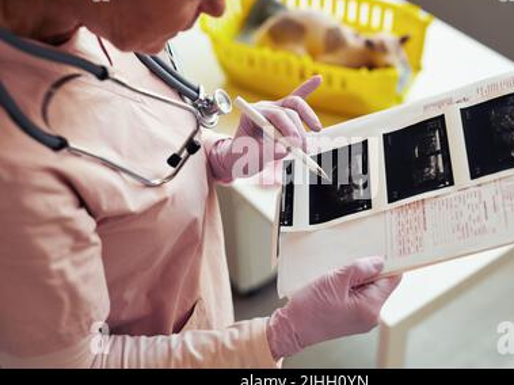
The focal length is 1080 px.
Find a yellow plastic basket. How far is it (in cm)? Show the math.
Position in the image: (299, 68)
Edge pixels: (204, 30), (421, 60)
Apparent size = sqrt((421 - 204)^2 + (60 - 30)^2) = 219 px
Actual size ≈ 32.5 cm
Distance = focal length * actual size / apparent size = 1080 * 32.5 / 219 = 160.3 cm
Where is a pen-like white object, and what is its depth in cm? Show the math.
Position in the image: (278, 136)
Edge pixels: (235, 99), (330, 180)
Apparent size = sqrt((330 - 235)^2 + (180 - 99)^2) = 125 px
Actual size ≈ 13.3 cm
Distance = focal length * actual size / apparent size = 1080 * 13.3 / 125 = 114.9 cm
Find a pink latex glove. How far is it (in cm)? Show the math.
Position in the image: (331, 308)
Edge pixels: (269, 343), (399, 275)
Apparent size = sqrt((399 - 269)^2 + (343 - 275)^2) = 147 px
Actual size ≈ 14.4 cm
Distance = focal length * actual size / apparent size = 1080 * 14.4 / 147 = 105.8 cm
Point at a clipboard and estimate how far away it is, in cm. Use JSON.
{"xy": [358, 243], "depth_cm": 106.8}
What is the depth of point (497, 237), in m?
0.981
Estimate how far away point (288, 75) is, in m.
1.584
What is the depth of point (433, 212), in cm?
104.0
